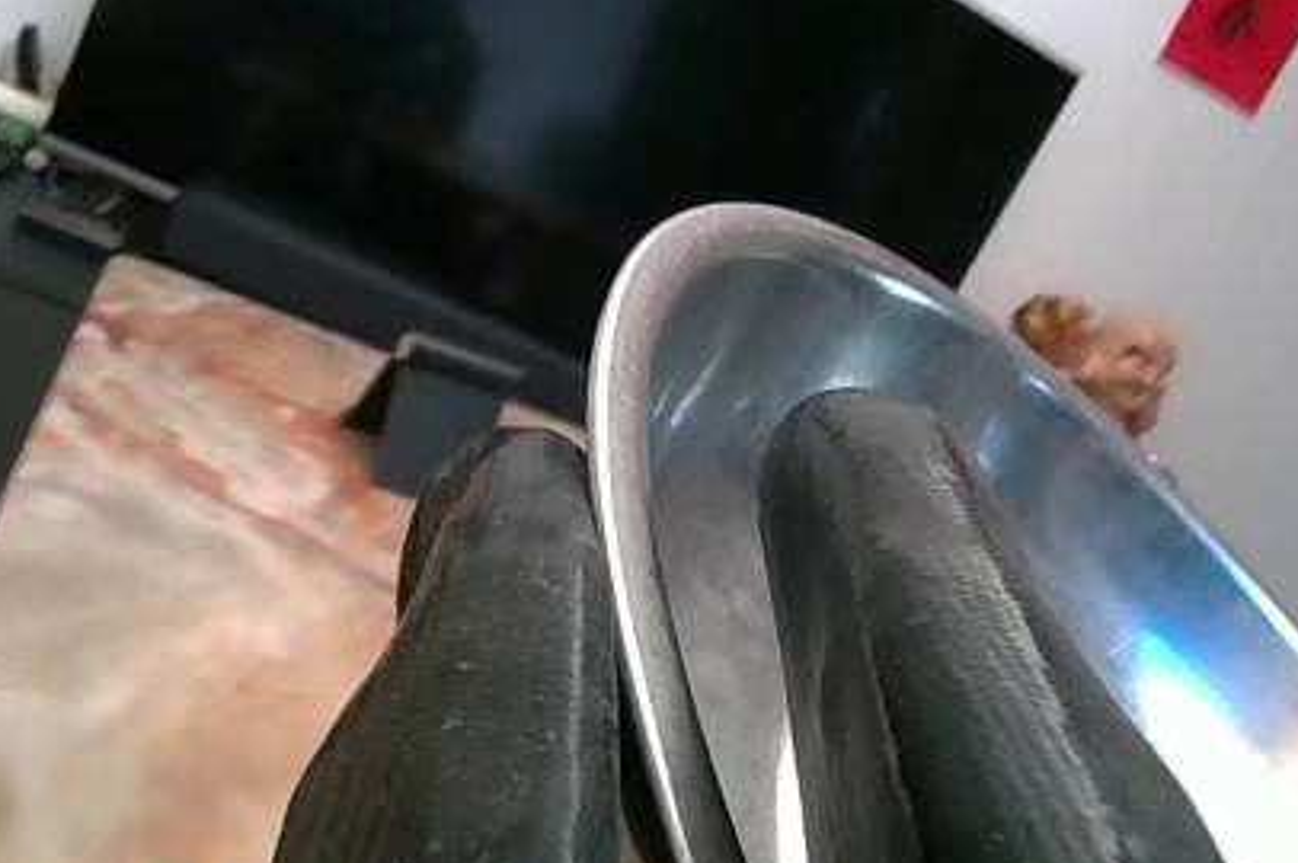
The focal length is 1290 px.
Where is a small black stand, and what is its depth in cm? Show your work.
Location: (436, 397)
Edges: (375, 481), (469, 352)
Span in the image = √((469 - 375)² + (481 - 352)²) = 160 px
Physical span ≈ 8.7 cm
Distance = focal length · physical span / span in the image = 1290 · 8.7 / 160 = 70.1 cm
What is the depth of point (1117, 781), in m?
0.061
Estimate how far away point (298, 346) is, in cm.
83.7
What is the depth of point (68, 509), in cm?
52.0
